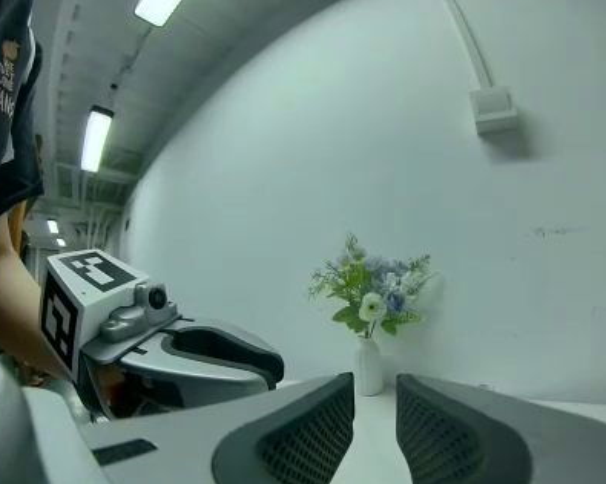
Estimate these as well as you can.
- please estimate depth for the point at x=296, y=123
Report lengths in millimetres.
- about 804 millimetres
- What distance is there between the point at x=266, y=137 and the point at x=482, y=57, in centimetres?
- about 78.1 centimetres
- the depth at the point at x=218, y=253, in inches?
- about 41.0 inches
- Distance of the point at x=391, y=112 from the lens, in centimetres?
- about 54.9 centimetres
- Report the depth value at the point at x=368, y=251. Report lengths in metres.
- about 0.544 metres
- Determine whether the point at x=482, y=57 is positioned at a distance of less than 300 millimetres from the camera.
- no
